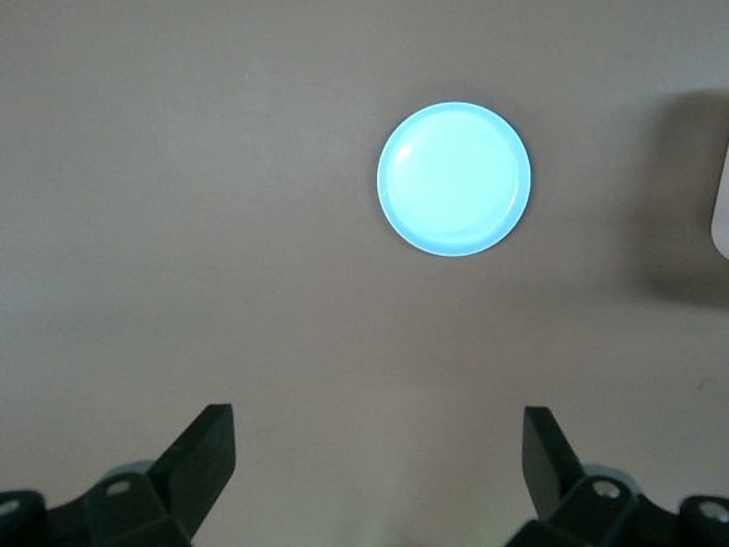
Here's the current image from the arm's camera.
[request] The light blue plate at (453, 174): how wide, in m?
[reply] 0.184
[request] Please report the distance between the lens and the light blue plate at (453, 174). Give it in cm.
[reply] 60.6
